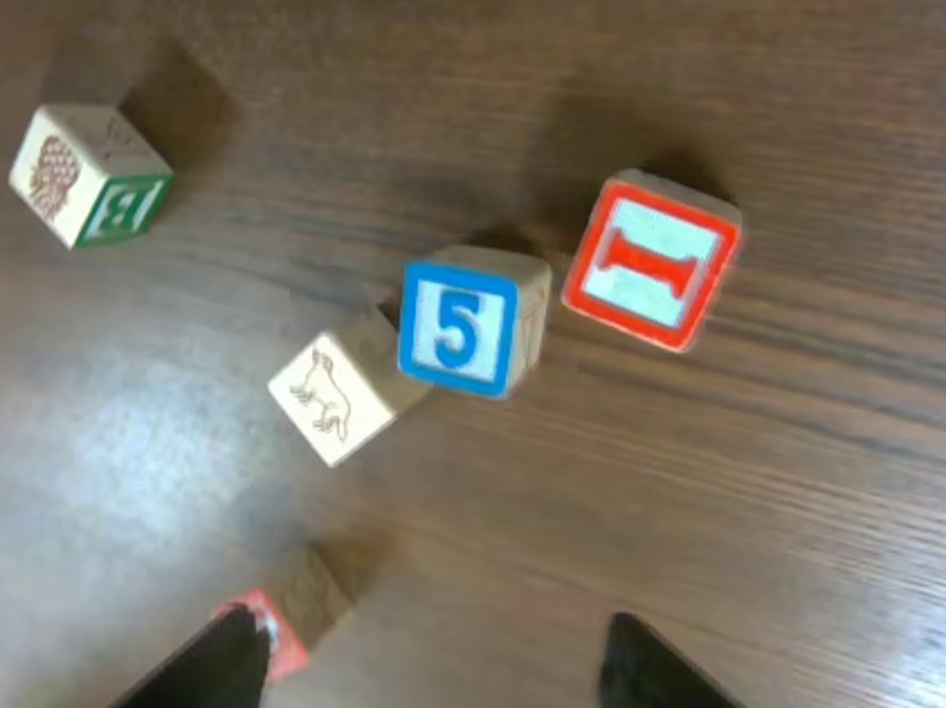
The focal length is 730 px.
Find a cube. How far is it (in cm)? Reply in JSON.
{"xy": [91, 178], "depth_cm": 21.1}
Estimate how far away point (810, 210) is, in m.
0.168
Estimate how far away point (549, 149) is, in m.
0.187
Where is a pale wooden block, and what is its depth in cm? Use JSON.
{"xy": [340, 389], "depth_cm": 20.0}
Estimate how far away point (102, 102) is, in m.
0.239
